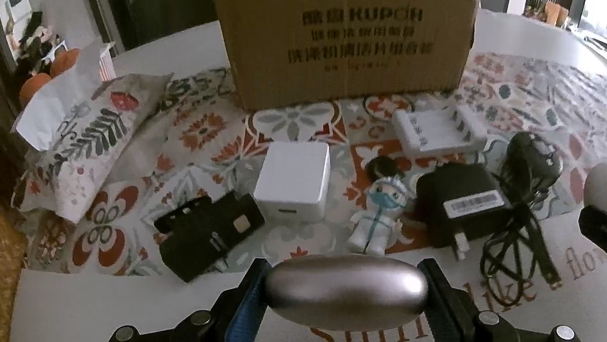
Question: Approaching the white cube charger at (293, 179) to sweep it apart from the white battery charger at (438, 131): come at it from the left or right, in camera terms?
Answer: Right.

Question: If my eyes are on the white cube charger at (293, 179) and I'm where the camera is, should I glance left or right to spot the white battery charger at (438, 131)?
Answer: Right.

